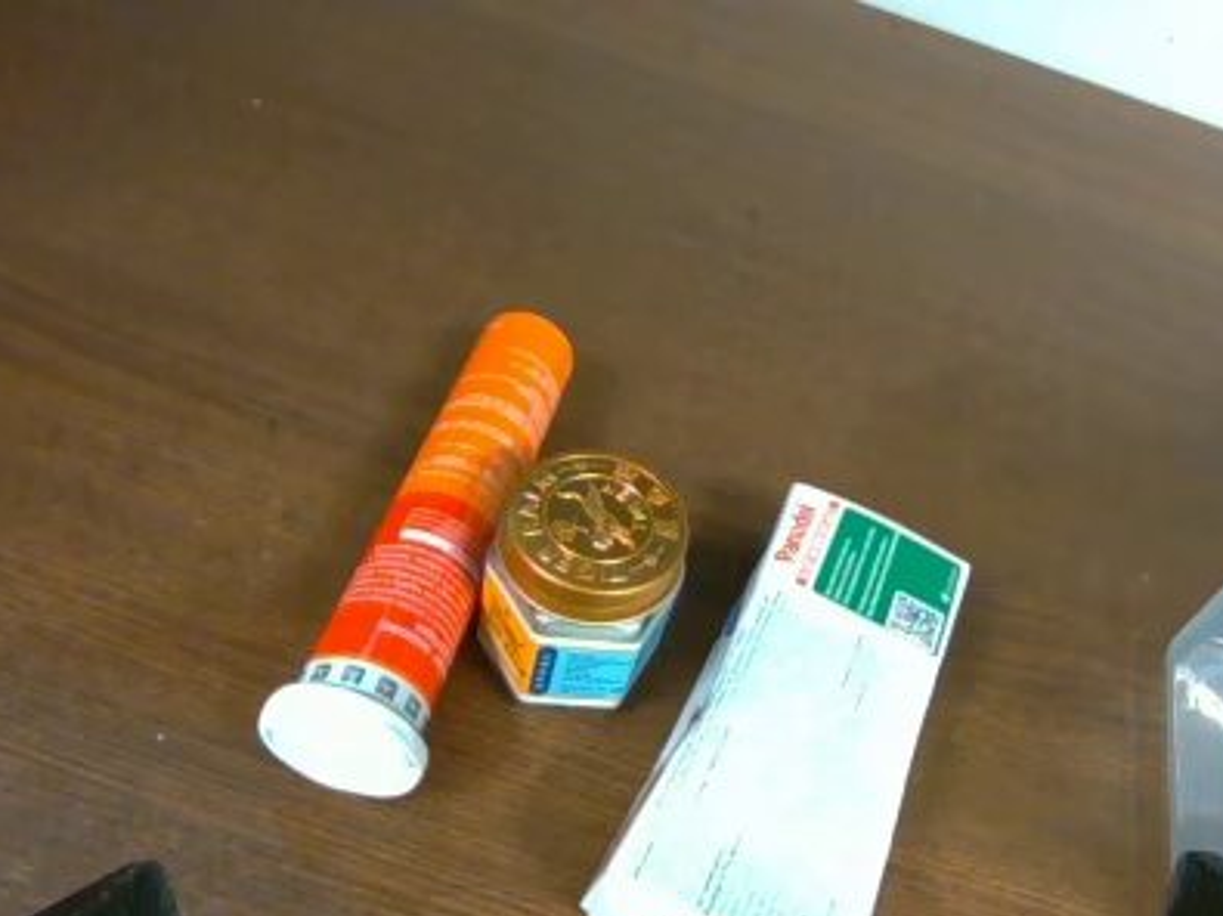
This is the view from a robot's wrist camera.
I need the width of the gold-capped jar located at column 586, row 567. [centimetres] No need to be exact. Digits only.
4

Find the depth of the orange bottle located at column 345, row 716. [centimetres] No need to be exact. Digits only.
20

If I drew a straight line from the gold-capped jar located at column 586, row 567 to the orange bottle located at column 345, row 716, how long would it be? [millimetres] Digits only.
55

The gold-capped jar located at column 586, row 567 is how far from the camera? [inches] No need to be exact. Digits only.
8

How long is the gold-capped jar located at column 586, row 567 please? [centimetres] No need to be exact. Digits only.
6

